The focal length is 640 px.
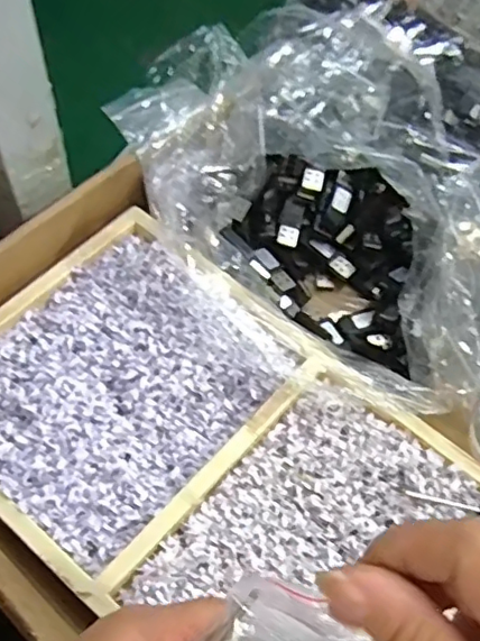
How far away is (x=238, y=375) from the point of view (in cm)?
37.7

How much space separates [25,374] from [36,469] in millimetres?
58

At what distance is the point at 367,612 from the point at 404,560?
1.7 cm

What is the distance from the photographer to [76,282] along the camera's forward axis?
1.319ft

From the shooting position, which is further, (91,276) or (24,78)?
(91,276)

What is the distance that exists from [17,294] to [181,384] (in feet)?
0.38

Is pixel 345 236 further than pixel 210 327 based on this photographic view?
Yes

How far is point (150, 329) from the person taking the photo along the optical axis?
1.250ft

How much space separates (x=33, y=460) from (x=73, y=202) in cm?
16.0

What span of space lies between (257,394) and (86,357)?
0.10 meters

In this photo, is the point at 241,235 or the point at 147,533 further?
the point at 241,235

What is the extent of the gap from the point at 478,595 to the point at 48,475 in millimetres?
242

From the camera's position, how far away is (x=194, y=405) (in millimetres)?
371

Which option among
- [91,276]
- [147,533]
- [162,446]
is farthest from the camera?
[91,276]

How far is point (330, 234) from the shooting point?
1.437 ft

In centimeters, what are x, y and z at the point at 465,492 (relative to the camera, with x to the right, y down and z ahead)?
(12.3, 9.4, 34.1)

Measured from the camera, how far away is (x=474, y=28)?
520 millimetres

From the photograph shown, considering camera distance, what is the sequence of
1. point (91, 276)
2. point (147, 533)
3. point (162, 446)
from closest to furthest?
point (147, 533) → point (162, 446) → point (91, 276)

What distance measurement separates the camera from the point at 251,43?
1.175 feet

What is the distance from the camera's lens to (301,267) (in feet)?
1.46

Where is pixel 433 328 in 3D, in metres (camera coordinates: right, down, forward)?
(0.111, 0.005, 0.370)

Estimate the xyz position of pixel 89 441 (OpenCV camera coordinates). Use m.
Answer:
(-0.083, 0.067, 0.342)

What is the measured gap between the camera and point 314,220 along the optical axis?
442mm
